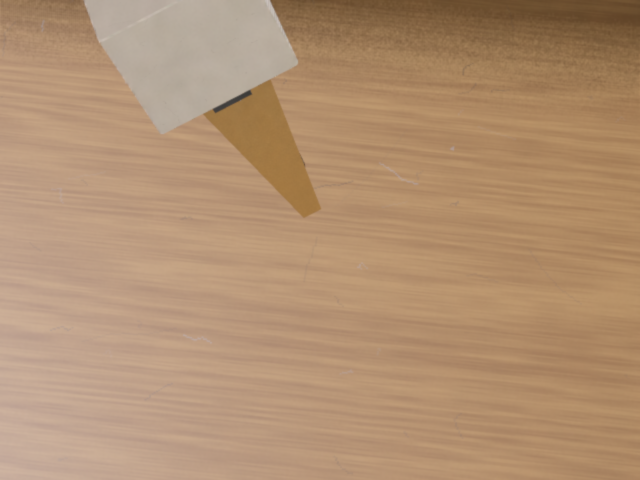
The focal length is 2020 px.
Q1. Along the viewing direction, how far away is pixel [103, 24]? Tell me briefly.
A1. Estimated at 21.8 inches.

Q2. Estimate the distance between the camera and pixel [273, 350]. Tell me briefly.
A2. About 32.5 inches.

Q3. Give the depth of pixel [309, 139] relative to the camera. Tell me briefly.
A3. Close to 35.4 inches.

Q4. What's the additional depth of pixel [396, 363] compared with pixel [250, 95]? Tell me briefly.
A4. By about 8.3 inches.

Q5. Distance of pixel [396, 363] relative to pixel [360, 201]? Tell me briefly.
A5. About 3.5 inches apart.

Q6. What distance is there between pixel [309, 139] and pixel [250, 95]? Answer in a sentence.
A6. They're about 11.4 inches apart.

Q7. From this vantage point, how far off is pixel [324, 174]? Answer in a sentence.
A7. That's 34.9 inches.

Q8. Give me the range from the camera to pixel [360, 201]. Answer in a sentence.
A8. It's about 34.5 inches away.

